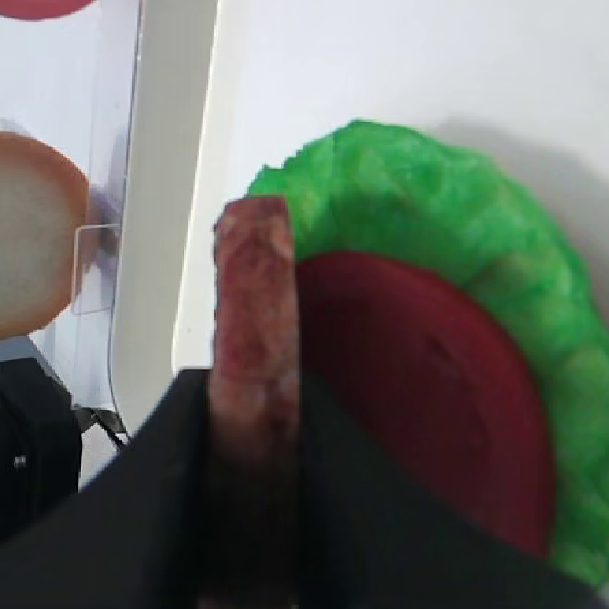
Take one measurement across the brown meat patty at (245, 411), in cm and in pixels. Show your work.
Actual span: about 1.4 cm
Endpoints: (207, 409), (299, 414)
Apparent span = sqrt((299 - 207)^2 + (414 - 409)^2) = 92 px
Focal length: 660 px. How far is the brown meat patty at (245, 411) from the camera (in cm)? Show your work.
Depth = focal length * actual span / apparent span = 660 * 1.4 / 92 = 10.0 cm
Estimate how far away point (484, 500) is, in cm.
12.7
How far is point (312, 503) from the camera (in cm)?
8.5
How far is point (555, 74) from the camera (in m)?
0.139
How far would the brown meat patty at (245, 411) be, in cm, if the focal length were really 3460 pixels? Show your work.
Depth = focal length * actual span / apparent span = 3460 * 1.4 / 92 = 52.7 cm
